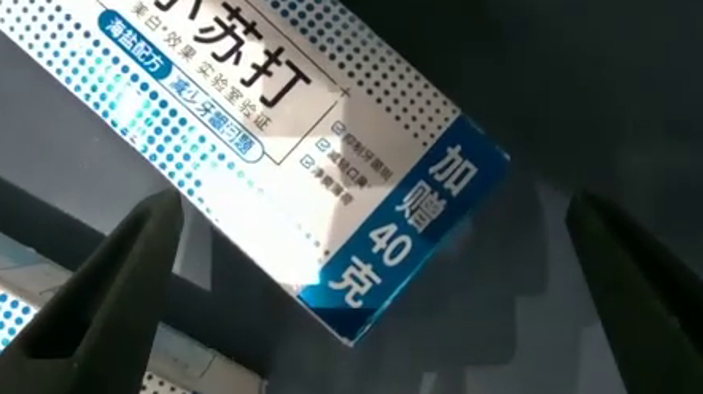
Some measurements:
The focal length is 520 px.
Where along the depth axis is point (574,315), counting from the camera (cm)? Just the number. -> 16.5
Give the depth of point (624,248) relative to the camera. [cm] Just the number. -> 10.1
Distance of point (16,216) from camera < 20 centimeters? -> Yes.
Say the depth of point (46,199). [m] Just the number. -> 0.146
